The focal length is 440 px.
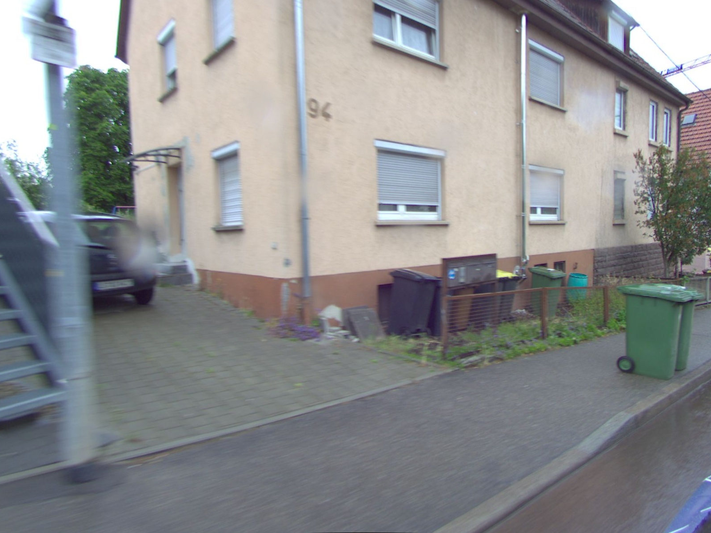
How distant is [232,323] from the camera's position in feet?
21.4

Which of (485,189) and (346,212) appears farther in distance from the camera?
(485,189)

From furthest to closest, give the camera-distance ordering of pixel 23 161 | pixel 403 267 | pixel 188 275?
pixel 23 161, pixel 188 275, pixel 403 267

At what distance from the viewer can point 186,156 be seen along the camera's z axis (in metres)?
9.01

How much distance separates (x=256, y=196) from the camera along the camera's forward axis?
6.79 m

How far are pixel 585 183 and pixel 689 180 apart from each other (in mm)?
3427

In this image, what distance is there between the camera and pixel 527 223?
10308 millimetres

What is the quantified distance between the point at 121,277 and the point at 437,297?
194 inches

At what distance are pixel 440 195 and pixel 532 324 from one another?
2.96m

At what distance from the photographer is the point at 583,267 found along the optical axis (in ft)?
40.3

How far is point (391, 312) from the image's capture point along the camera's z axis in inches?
289

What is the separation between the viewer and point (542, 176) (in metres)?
10.9

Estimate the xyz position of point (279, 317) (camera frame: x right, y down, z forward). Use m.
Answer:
(-1.10, 0.71, 6.43)

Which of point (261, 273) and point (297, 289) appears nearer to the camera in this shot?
point (297, 289)

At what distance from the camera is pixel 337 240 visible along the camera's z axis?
675cm

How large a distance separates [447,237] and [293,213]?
344cm

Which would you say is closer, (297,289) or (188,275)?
(297,289)

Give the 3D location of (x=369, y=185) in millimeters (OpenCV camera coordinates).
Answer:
(221, -1255, 7120)

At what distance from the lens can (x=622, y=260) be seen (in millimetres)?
13943

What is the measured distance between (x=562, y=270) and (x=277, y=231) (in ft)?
22.1

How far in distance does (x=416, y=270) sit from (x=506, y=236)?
12.2ft

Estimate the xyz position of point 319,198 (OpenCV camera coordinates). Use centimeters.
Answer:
(-53, -97, 649)

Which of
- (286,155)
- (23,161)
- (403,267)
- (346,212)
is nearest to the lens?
(286,155)
